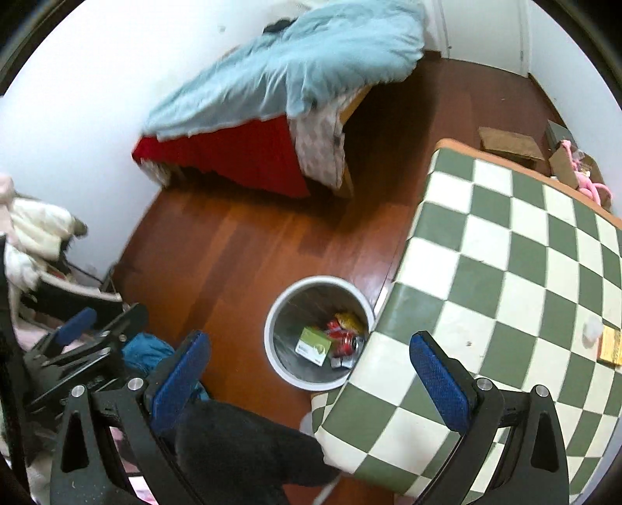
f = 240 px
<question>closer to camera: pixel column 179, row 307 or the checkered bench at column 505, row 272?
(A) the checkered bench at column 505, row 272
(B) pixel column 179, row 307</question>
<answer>A</answer>
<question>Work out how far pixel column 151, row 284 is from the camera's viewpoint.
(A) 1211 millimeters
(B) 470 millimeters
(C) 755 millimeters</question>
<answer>A</answer>
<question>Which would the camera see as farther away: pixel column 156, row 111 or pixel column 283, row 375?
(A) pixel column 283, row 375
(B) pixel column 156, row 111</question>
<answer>B</answer>
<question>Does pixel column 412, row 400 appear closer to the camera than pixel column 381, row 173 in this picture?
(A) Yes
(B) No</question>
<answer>A</answer>
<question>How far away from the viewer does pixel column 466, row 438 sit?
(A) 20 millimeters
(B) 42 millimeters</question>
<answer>B</answer>
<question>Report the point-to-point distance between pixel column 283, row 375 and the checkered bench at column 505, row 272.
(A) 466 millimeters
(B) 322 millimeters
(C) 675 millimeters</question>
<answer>A</answer>
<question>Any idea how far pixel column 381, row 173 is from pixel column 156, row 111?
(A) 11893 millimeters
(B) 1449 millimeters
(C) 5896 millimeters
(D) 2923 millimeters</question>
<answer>B</answer>
